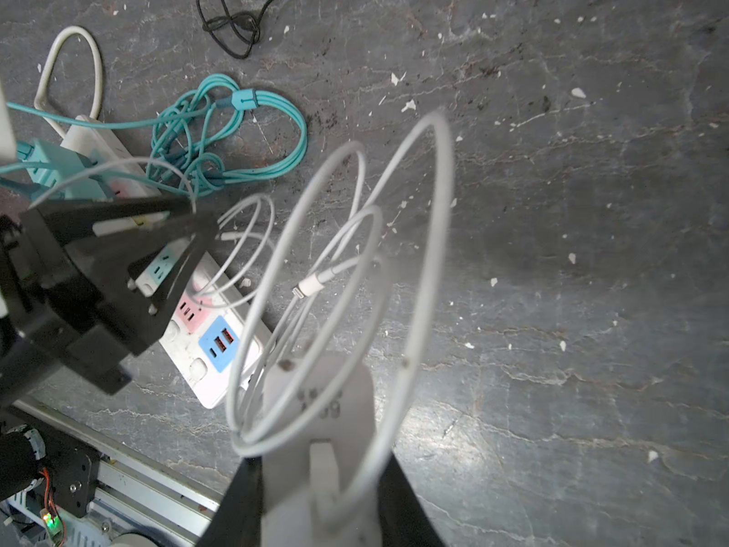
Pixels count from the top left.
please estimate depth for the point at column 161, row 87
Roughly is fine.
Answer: It's roughly 0.29 meters from the lens.
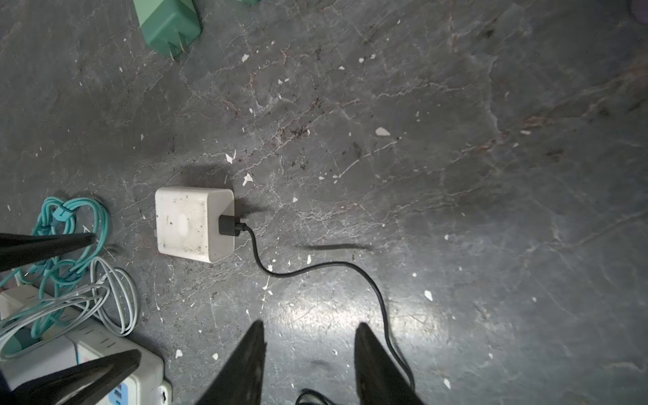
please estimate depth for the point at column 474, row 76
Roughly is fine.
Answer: It's roughly 0.13 meters from the lens.
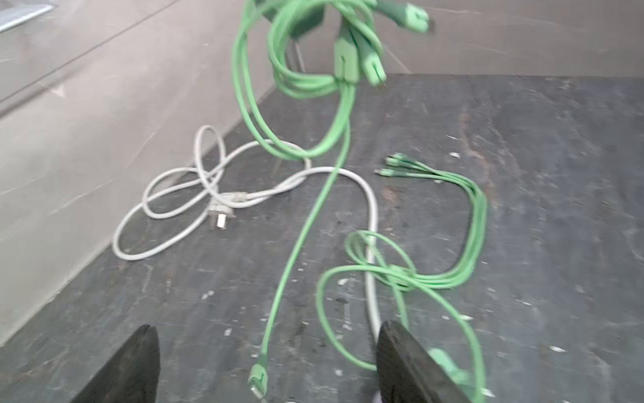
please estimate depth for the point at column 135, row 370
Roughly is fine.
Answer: It's roughly 0.08 meters from the lens.
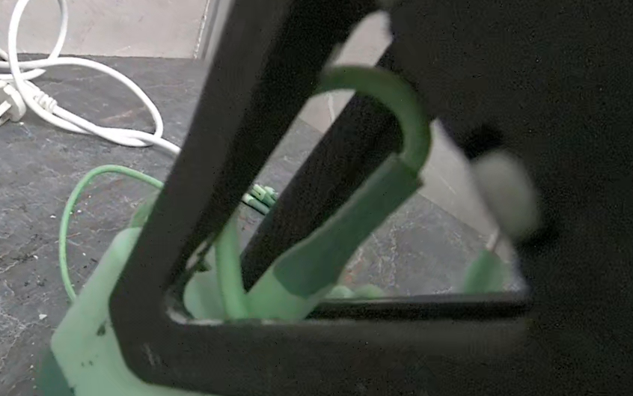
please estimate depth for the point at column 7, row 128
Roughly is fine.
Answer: It's roughly 0.38 meters from the lens.
